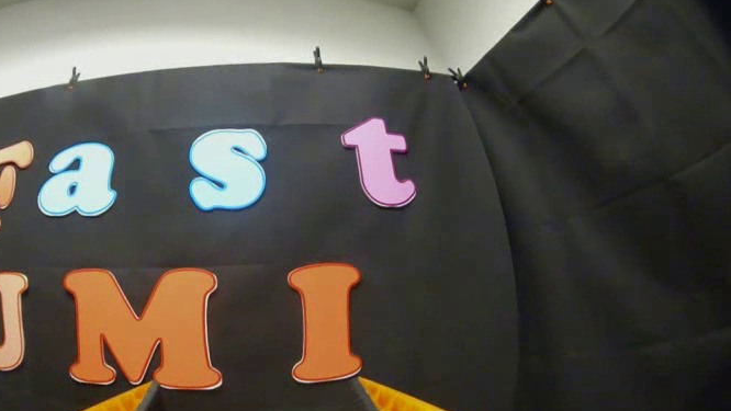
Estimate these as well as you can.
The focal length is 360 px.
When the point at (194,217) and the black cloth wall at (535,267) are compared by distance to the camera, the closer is the point at (194,217).
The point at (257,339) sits 72 cm from the camera.
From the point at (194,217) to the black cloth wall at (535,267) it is 95 cm.
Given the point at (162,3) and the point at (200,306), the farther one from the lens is the point at (162,3).
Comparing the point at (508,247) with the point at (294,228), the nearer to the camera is the point at (294,228).
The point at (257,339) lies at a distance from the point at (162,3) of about 219 cm.
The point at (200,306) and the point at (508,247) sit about 90 cm from each other.
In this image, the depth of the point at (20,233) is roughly 62 cm.
